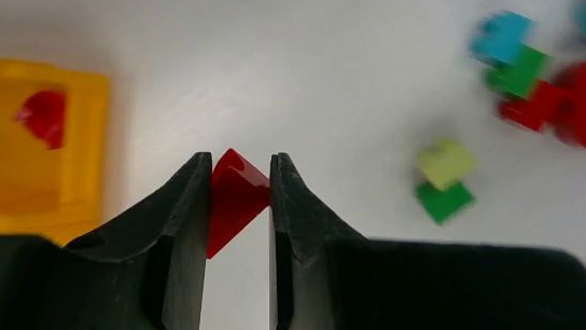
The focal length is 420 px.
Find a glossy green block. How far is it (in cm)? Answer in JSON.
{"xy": [442, 204], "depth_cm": 29.0}
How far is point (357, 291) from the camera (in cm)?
3.2
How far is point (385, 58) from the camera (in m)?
0.324
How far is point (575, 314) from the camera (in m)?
0.031
